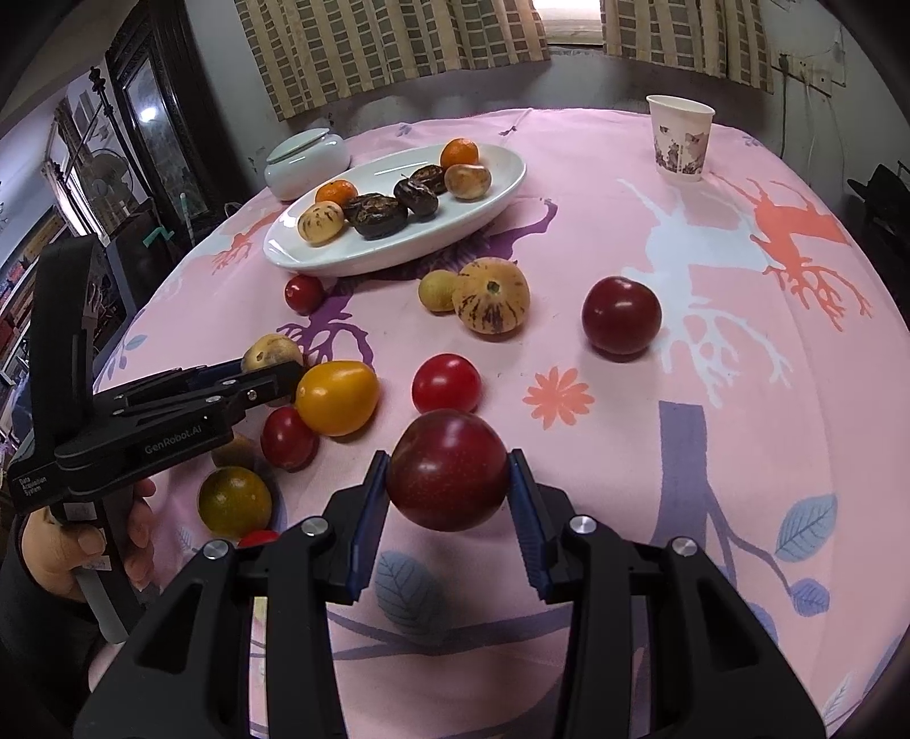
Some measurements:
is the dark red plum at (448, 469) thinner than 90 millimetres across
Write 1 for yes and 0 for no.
1
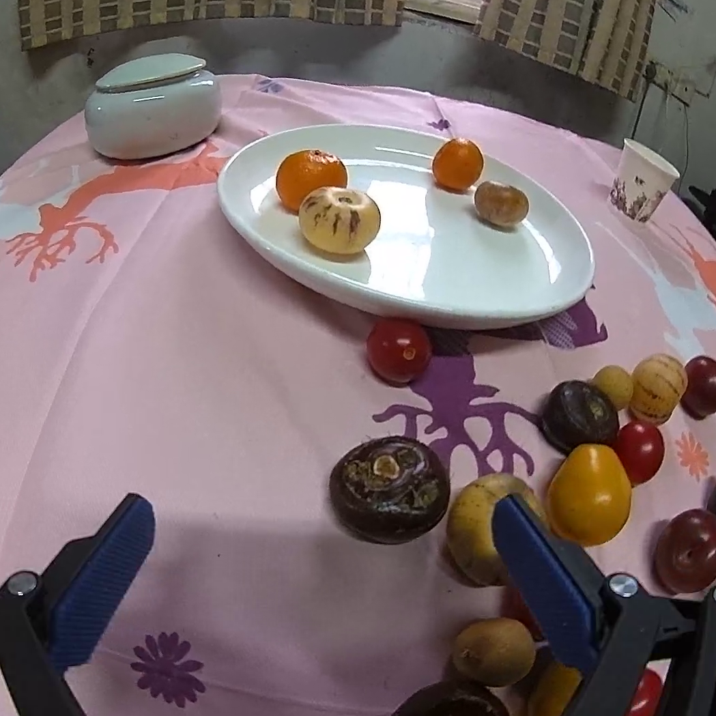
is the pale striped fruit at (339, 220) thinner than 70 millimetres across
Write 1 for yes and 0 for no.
1
